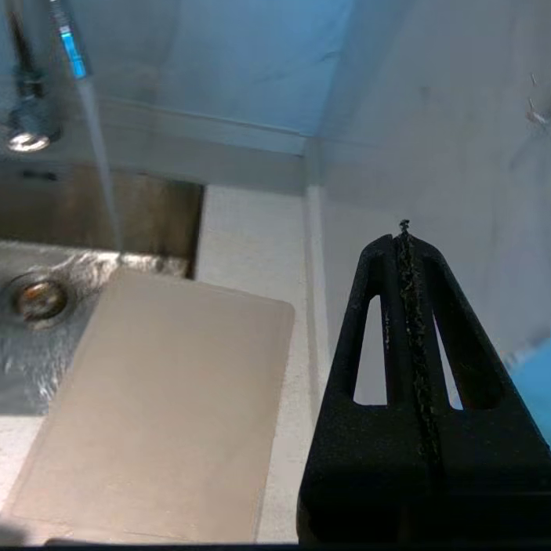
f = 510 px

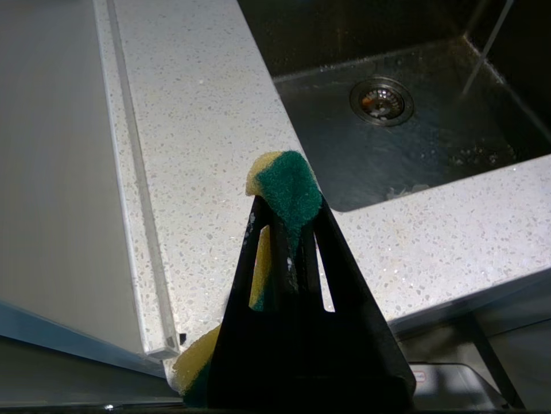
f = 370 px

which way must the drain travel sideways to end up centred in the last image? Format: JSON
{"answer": "left"}
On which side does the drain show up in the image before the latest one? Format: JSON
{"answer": "left"}
